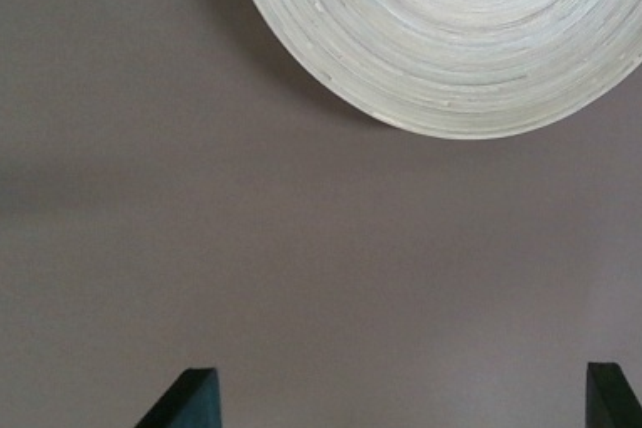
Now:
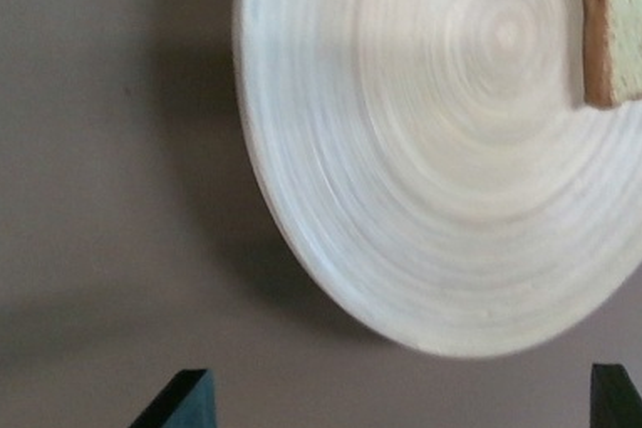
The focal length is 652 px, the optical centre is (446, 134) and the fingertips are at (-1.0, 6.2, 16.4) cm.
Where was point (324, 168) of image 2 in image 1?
out of view
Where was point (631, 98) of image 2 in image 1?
out of view
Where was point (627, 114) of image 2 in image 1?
out of view
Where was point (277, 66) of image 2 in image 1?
out of view
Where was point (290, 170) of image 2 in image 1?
out of view
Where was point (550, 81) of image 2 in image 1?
out of view
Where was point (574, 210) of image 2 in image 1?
[551, 30]
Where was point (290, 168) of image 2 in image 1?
out of view
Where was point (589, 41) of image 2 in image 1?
out of view
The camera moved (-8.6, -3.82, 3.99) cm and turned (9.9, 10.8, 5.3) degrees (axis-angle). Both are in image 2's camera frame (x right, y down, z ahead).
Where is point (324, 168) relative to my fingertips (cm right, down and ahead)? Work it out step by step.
Same point in image 1: out of view, so can't triangulate
Depth ≈ 25.1 cm
Right of the camera = (x - centre x) * depth / focal length = (324 - 446) * 25.1 / 652 = -4.7 cm
Down from the camera = (y - centre y) * depth / focal length = (168 - 134) * 25.1 / 652 = 1.3 cm
From the fingertips = (right, down, depth) - fingertips = (-4.7, 1.3, 25.1) - (-1.0, 6.2, 16.4) = (-3.7, -4.9, 8.7) cm
Between the fingers? no
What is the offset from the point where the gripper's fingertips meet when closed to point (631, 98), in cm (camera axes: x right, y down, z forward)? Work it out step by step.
Same point in image 1: out of view, so can't triangulate
Depth ≈ 35.5 cm
Right of the camera = (x - centre x) * depth / focal length = (631 - 446) * 35.5 / 652 = 10.1 cm
Down from the camera = (y - centre y) * depth / focal length = (98 - 134) * 35.5 / 652 = -2.0 cm
From the fingertips = (right, down, depth) - fingertips = (10.1, -2.0, 35.5) - (-1.0, 6.2, 16.4) = (11.1, -8.2, 19.1) cm
Between the fingers? no
